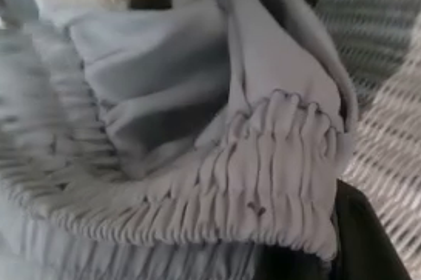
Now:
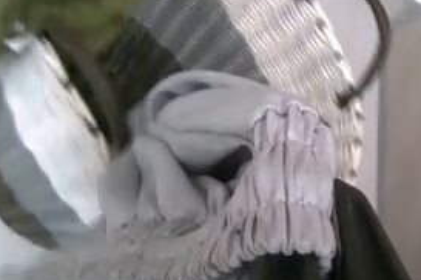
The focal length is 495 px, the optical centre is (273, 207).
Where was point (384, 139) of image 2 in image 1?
out of view
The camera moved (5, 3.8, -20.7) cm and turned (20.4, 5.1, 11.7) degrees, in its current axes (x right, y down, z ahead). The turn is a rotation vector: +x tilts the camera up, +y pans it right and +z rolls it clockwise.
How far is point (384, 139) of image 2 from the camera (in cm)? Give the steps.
Match in image 1: out of view, so can't triangulate
Depth by eye ≈ 122.8 cm
